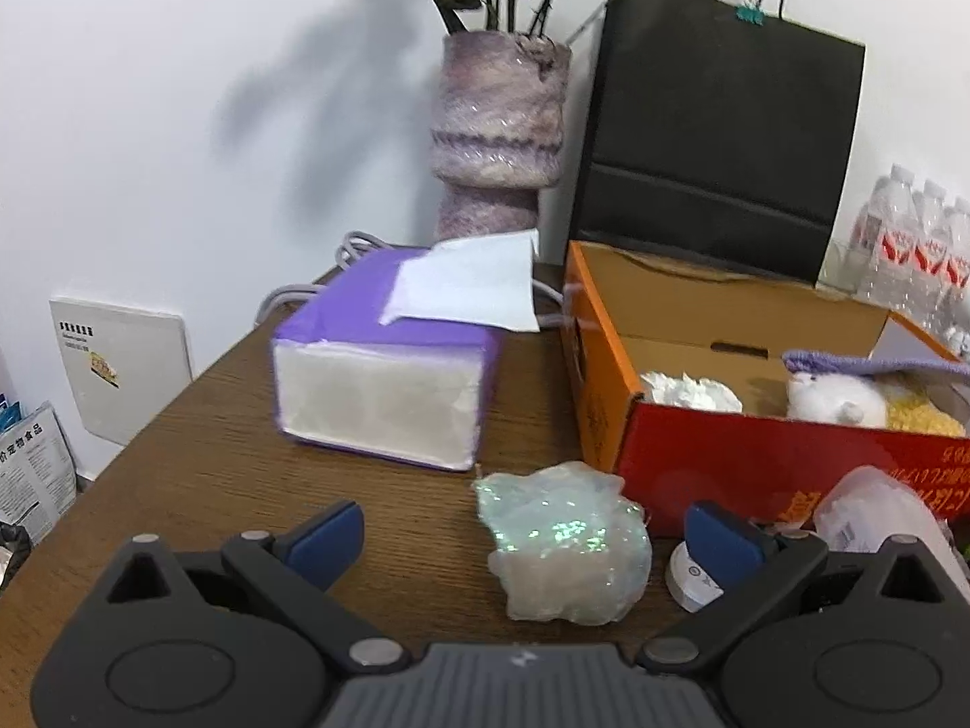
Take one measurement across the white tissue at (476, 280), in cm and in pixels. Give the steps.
Actual size: about 6.8 cm
Edge pixels: (395, 280), (531, 280)
Size in pixels = 531 - 395 = 136 px
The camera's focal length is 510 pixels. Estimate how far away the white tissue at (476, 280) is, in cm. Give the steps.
Distance = focal length * actual size / size in pixels = 510 * 6.8 / 136 = 25.5 cm
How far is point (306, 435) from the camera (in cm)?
23.2
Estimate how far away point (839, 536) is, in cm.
18.5
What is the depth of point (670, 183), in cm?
43.3
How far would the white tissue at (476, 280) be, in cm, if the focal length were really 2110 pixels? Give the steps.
Distance = focal length * actual size / size in pixels = 2110 * 6.8 / 136 = 105.5 cm
